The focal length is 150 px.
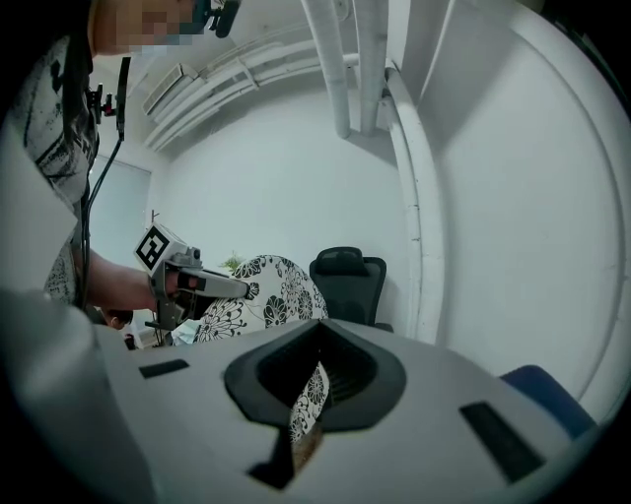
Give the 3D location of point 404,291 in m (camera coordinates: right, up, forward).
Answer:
(0.634, -0.313, 0.965)

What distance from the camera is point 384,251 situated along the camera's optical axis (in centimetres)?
100.2

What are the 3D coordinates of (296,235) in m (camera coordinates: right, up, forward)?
(-0.165, 0.104, 1.157)

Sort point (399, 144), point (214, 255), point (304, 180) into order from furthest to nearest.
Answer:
point (214, 255), point (304, 180), point (399, 144)

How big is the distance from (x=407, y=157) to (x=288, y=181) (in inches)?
35.65

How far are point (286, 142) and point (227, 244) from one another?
1.13m

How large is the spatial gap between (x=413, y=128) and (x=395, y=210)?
586 millimetres

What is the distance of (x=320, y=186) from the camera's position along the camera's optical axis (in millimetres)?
1108

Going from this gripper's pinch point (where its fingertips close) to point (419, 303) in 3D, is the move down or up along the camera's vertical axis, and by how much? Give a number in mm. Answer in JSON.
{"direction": "down", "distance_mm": 201}

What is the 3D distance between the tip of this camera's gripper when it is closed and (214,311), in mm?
177

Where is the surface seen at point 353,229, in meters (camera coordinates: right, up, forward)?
(0.262, 0.138, 1.054)

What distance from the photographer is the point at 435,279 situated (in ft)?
1.55

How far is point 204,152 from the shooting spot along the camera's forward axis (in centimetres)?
148.8

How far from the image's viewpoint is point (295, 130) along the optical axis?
1.16 meters

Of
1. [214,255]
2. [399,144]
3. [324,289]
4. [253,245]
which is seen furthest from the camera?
[214,255]

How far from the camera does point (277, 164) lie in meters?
1.20

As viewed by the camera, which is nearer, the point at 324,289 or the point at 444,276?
the point at 444,276

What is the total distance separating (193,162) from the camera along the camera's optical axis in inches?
60.79

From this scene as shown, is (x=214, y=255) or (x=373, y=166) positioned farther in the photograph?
(x=214, y=255)

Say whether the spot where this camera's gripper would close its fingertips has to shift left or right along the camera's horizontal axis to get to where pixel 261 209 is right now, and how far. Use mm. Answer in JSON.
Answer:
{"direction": "left", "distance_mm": 479}

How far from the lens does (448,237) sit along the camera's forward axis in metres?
0.61

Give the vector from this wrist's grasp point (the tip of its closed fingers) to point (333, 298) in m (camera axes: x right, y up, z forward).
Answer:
(0.113, -0.268, 0.817)

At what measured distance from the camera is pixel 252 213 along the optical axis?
1256mm

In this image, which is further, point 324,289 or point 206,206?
point 206,206

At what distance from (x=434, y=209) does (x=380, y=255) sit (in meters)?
0.58

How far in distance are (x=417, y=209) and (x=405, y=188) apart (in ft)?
0.44

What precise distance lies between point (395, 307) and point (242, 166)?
6.144 ft
